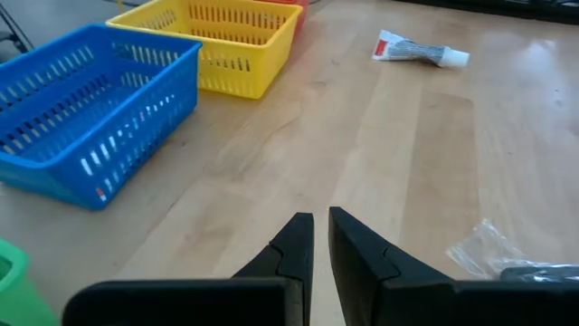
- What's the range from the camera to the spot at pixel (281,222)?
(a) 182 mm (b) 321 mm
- (a) 182 mm
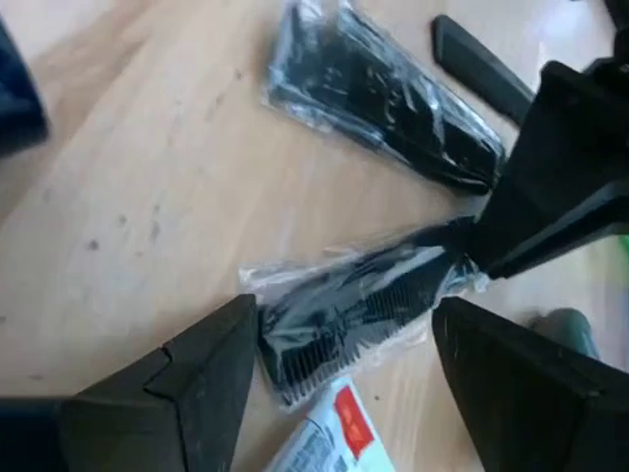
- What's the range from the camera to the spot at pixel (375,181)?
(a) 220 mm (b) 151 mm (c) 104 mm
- (b) 151 mm
